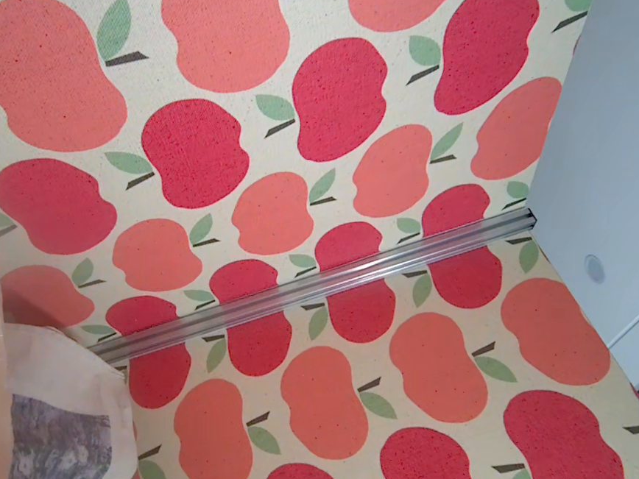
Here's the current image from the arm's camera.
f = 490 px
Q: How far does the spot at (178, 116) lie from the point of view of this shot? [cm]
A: Approx. 59.9 centimeters
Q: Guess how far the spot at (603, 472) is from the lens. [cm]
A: Approx. 79.0 centimeters
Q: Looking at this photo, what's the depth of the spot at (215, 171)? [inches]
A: Approx. 27.2 inches
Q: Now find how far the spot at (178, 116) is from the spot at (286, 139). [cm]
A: Approx. 16.2 centimeters
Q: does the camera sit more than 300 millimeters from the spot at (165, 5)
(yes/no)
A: Yes
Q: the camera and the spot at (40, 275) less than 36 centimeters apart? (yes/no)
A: No
